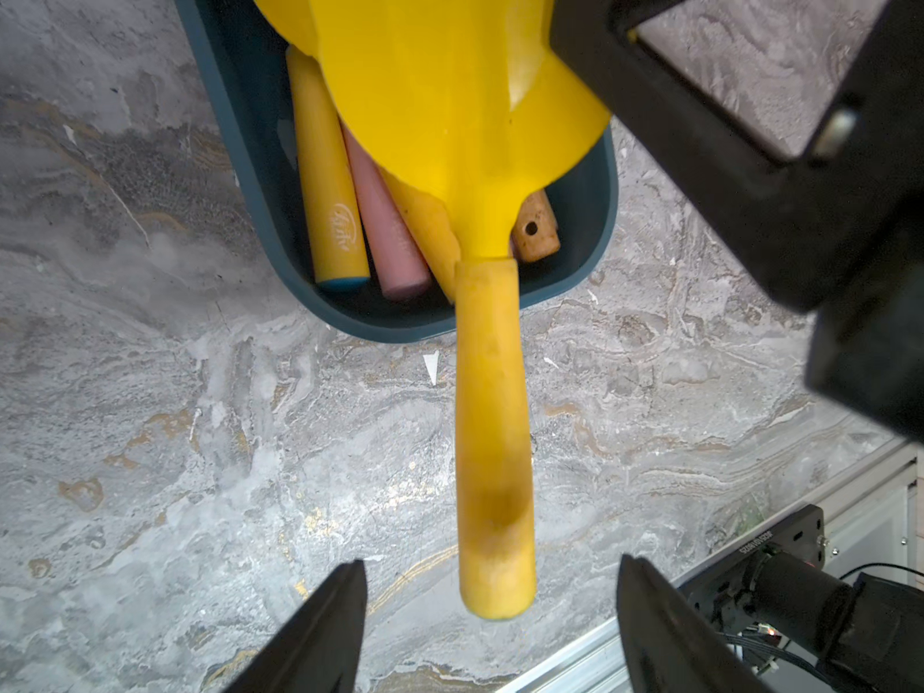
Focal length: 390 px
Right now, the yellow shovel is 10 cm from the gripper tips.
